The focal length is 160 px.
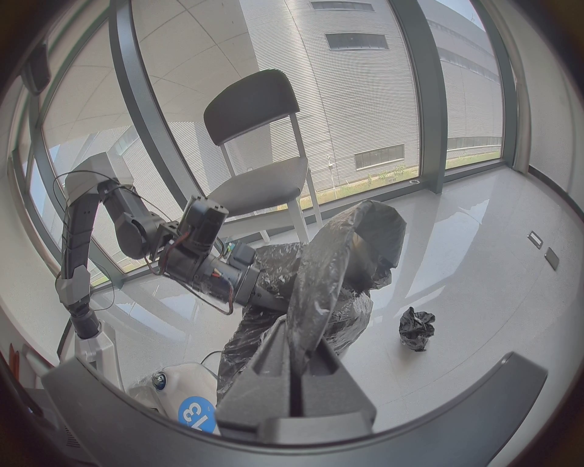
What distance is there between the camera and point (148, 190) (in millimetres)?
758

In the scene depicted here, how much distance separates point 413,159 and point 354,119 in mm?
487

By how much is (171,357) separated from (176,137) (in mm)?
1119

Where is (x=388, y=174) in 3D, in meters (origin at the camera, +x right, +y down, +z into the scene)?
(0.623, -0.379, 0.865)

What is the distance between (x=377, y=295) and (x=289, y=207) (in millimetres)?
462

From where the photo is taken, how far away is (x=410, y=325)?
0.285m

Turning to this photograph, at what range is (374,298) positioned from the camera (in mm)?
510

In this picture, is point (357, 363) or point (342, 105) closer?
point (357, 363)

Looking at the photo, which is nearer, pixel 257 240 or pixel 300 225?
pixel 300 225

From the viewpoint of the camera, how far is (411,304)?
43.3 centimetres

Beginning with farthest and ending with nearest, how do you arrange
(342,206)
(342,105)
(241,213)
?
(342,206), (342,105), (241,213)

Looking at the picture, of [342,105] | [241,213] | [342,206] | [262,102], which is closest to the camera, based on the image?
[241,213]

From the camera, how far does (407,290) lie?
47.6 cm

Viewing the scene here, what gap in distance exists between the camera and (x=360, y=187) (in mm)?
917

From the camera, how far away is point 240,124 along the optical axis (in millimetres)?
530

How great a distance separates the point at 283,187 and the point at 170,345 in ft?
3.081

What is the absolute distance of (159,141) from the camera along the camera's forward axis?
54.3 cm

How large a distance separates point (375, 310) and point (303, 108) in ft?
3.047

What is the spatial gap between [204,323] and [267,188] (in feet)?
2.334

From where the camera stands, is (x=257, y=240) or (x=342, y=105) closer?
(x=342, y=105)

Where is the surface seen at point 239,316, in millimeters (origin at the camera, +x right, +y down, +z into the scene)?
(-237, 374, 645)

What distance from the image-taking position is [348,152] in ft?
2.580

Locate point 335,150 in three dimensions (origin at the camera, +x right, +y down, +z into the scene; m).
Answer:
(0.244, -0.457, 0.777)
